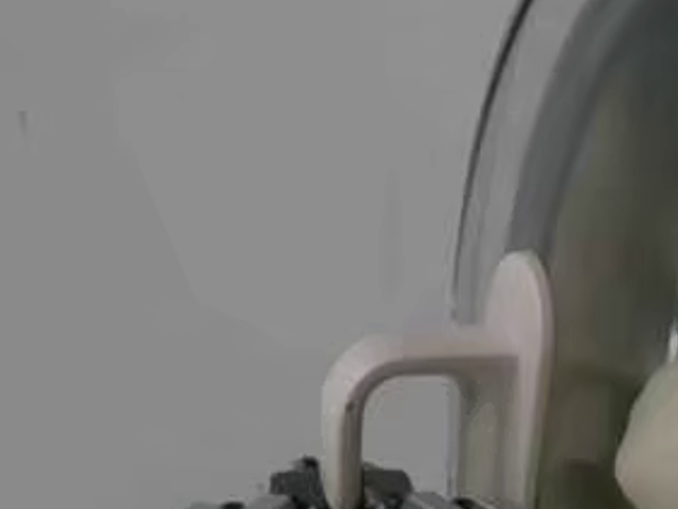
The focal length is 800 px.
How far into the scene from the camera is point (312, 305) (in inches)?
19.08

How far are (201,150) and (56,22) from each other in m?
0.112

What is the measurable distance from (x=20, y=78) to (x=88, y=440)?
223 millimetres

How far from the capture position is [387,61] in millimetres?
475

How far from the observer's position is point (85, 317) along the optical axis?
18.80 inches

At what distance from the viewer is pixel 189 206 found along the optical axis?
47.5 cm

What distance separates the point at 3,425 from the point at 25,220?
130 millimetres

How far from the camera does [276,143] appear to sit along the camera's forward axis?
1.557 ft

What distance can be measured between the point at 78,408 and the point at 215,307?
108mm

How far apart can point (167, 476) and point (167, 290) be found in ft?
0.387

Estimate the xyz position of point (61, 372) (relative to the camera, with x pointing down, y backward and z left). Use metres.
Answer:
(0.073, -0.480, 0.172)

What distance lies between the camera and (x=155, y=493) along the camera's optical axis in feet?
1.605

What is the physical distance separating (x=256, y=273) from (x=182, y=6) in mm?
162

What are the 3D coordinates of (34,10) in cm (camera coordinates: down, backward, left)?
(-14.2, -46.0, 17.8)

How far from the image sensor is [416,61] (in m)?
0.476

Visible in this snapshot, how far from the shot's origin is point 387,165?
480 millimetres

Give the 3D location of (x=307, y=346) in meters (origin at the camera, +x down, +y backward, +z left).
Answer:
(0.057, -0.487, 0.020)

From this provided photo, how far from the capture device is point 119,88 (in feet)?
1.529
